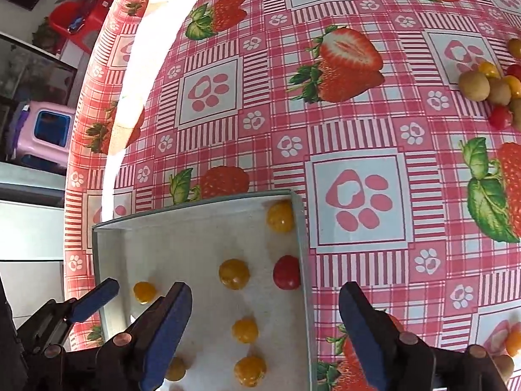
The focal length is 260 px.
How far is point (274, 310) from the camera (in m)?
0.19
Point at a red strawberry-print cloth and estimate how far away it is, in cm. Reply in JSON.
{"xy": [377, 168], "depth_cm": 17.3}
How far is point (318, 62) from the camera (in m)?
0.19
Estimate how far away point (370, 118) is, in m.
0.18
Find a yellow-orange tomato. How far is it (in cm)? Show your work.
Position in the image: (234, 274)
Edges: (229, 259), (239, 289)
Size in the image = √((239 − 229)² + (289 − 259)²) = 32 px
Physical size ≈ 2.3 cm
Distance = focal length × physical size / size in the image = 260 × 2.3 / 32 = 18.7 cm
